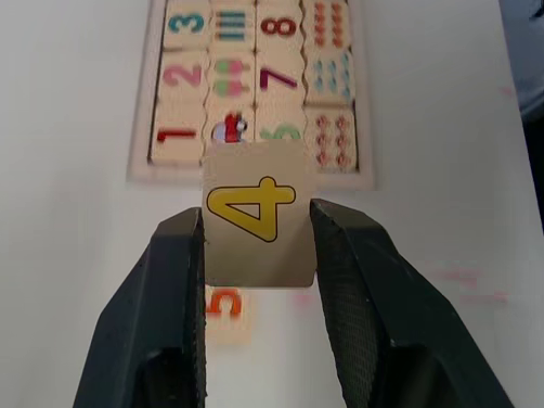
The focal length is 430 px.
I'm wondering how far the puzzle board at (254, 43) is from the small tile at (184, 69). No need to be exact.
About 4 centimetres.
Would you mind estimating how wide the small tile at (184, 69) is? No need to be exact.
About 3 centimetres.
